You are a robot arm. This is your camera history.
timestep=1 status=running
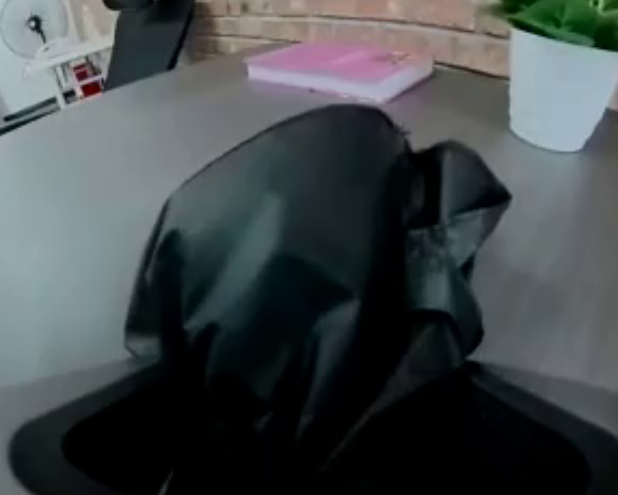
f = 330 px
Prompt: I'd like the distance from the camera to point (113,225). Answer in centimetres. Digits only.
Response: 22.1

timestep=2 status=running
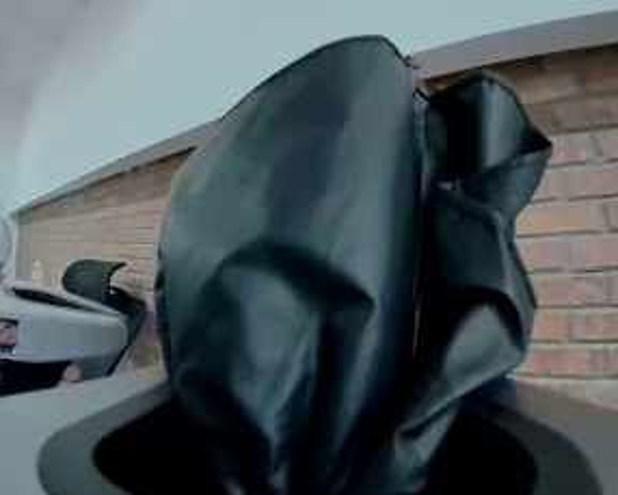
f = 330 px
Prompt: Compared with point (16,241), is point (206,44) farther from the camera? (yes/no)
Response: No.

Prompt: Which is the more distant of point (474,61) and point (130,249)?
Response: point (130,249)

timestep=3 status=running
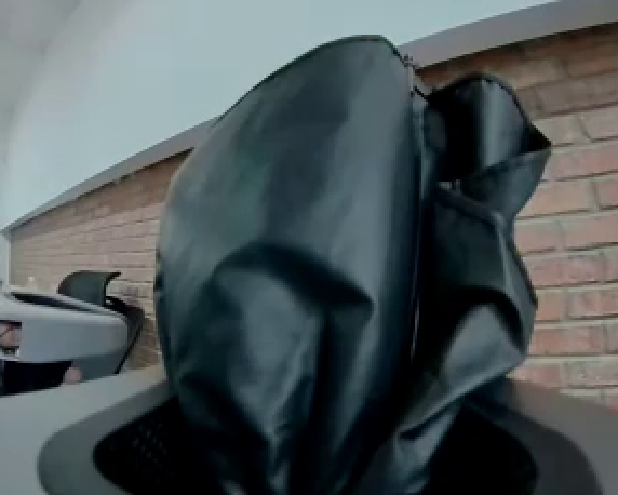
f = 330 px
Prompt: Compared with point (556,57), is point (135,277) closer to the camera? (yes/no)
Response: No.

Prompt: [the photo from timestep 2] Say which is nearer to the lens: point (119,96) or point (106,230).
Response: point (119,96)

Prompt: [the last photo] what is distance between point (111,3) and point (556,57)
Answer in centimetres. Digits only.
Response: 194.2

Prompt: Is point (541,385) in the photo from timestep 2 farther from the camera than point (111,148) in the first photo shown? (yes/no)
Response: Yes.

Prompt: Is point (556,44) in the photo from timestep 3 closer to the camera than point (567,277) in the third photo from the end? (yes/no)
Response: No.

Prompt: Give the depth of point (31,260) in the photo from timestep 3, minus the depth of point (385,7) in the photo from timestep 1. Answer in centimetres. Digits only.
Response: 189.7

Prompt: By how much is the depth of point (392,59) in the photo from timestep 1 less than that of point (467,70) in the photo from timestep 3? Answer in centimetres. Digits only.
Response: 14.5

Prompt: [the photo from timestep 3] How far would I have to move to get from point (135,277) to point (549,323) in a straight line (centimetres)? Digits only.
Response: 128.6

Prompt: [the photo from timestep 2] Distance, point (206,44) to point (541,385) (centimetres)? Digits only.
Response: 110.7

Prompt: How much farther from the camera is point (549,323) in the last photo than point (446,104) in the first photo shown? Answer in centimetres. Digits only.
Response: 13.9

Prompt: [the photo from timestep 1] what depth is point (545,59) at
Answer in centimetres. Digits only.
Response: 19.3

